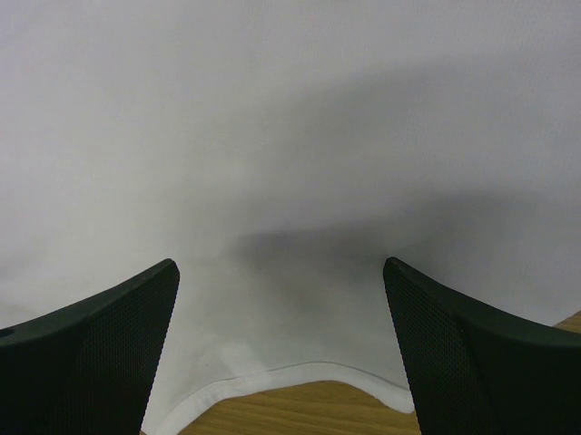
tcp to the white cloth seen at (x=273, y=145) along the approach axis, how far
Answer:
Around 47 mm to go.
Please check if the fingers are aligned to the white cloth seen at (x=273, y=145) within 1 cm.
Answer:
no
